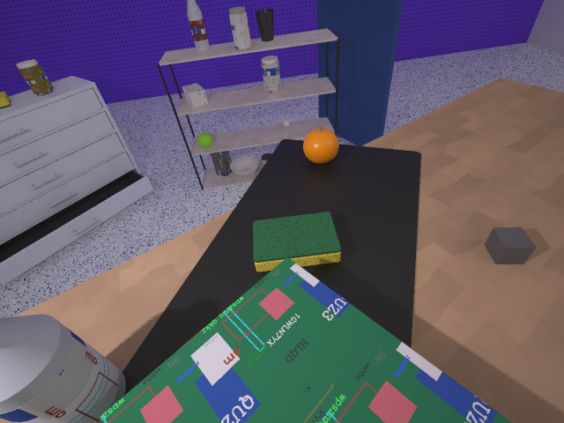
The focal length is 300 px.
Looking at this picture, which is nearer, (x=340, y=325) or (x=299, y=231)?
(x=340, y=325)

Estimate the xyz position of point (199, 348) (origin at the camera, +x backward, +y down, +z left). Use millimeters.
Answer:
(-270, 126, 76)

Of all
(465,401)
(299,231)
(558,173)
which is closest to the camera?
(465,401)

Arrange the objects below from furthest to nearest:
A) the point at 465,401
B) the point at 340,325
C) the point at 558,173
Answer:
the point at 558,173 > the point at 340,325 > the point at 465,401

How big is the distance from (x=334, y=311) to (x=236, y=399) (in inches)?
4.45

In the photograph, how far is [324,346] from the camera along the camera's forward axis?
261mm

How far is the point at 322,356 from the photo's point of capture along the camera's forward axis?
0.836 ft

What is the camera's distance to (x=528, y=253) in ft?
1.17

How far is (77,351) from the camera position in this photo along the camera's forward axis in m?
0.25

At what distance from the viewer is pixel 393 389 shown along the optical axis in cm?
23.1

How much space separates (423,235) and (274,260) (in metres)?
0.22

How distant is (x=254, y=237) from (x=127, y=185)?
160.3 cm

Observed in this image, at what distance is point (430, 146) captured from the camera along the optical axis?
58.4 cm

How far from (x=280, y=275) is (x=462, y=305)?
0.702ft

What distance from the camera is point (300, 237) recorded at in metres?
0.40

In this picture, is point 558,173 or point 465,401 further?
point 558,173

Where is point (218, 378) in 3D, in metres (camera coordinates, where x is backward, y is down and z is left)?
(-0.250, 0.142, 0.054)

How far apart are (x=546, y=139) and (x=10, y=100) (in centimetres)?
189.6

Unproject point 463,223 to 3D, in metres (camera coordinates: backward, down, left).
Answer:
(-0.431, 0.017, -0.264)

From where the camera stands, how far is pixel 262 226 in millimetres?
426

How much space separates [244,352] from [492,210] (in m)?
0.41

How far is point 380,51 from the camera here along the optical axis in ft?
4.62

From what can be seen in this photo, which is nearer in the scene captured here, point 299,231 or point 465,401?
point 465,401
